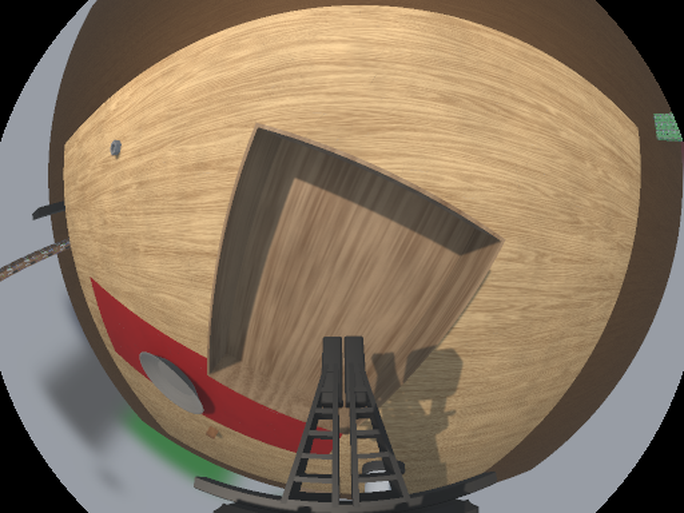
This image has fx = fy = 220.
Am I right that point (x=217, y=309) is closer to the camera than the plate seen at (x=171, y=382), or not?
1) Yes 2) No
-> 1)
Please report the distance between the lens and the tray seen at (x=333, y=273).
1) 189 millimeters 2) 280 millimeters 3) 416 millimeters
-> 1)
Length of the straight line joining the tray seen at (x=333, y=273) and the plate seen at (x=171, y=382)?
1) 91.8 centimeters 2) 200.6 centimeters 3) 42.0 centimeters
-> 3)
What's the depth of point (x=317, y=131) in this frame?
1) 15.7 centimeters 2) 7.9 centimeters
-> 1)
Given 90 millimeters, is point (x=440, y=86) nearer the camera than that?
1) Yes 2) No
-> 2)
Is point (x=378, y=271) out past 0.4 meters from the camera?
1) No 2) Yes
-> 1)
